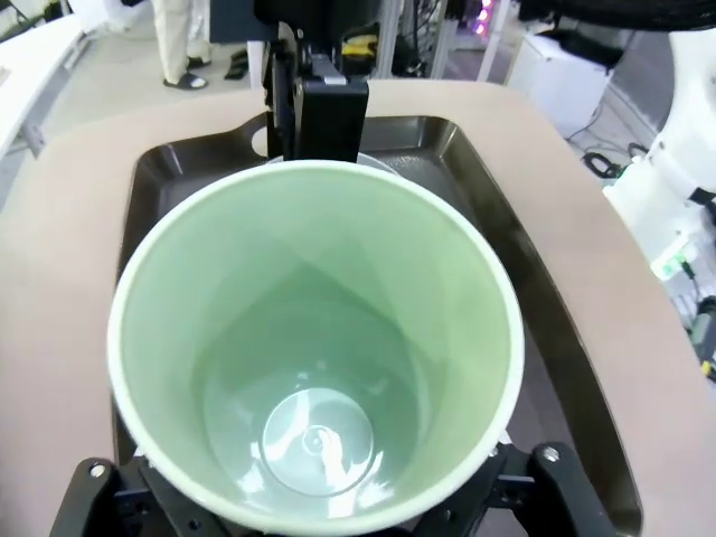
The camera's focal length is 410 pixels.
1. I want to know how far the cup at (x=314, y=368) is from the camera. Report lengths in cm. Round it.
It's roughly 17 centimeters from the lens.
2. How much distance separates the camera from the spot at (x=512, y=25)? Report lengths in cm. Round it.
Roughly 219 centimeters.
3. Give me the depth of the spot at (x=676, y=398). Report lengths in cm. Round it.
That's 24 centimeters.
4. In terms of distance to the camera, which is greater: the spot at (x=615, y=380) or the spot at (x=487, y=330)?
The spot at (x=615, y=380) sits farther back.
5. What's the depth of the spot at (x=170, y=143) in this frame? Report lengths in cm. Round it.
Somewhere near 31 centimeters.
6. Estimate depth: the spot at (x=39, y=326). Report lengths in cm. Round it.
I'd say 24 centimeters.
